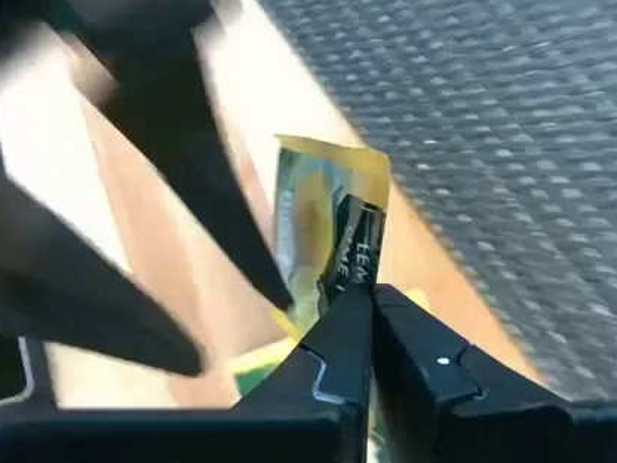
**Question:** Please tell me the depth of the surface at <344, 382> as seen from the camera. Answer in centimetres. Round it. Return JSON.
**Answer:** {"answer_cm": 6}

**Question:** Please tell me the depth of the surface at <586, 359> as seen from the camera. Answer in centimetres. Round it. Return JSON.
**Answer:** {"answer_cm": 12}

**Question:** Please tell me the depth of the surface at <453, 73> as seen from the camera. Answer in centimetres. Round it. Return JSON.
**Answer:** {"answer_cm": 15}

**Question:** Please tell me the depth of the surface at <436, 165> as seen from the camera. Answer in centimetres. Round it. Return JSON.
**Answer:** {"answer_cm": 15}

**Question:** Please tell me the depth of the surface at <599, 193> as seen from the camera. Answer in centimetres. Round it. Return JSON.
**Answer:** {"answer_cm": 13}

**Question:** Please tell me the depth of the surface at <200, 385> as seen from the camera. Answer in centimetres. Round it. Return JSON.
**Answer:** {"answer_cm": 19}

